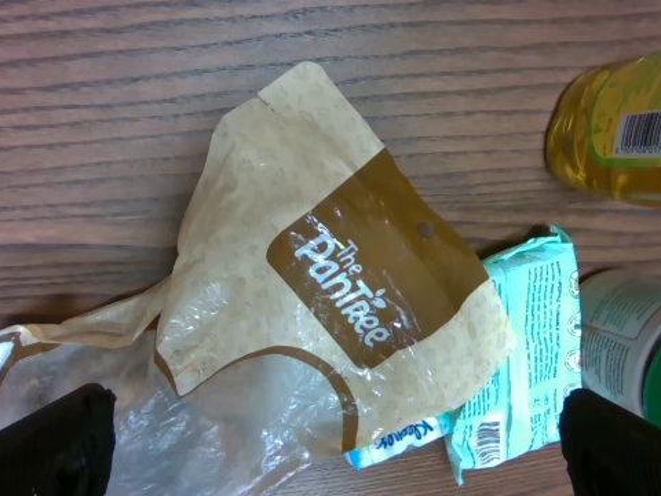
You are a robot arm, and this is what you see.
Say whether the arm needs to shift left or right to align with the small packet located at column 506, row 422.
Right
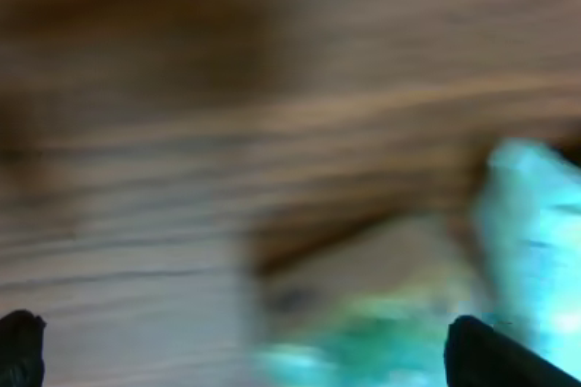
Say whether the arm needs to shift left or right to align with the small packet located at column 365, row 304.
Right
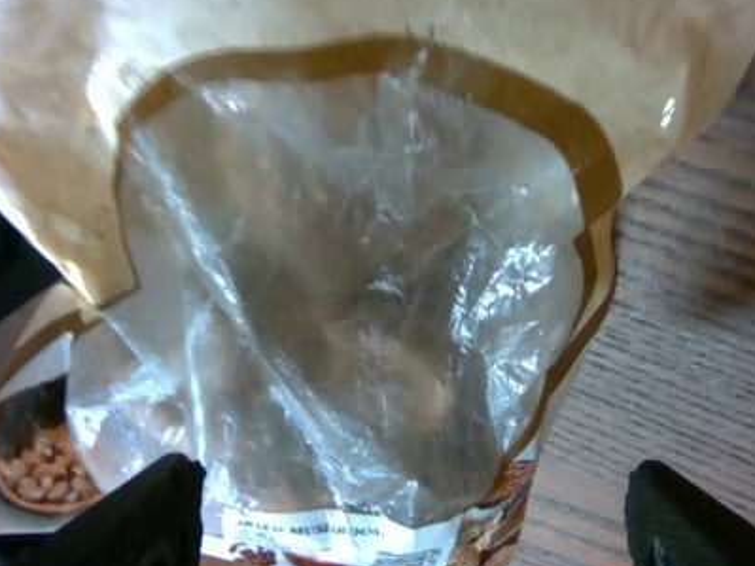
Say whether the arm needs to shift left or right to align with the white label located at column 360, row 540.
Left
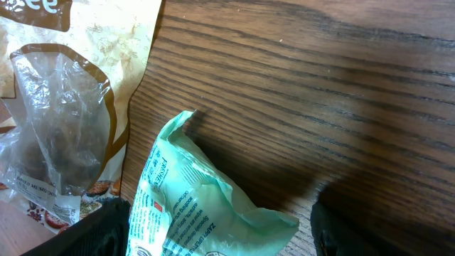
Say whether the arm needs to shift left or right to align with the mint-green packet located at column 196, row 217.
Left
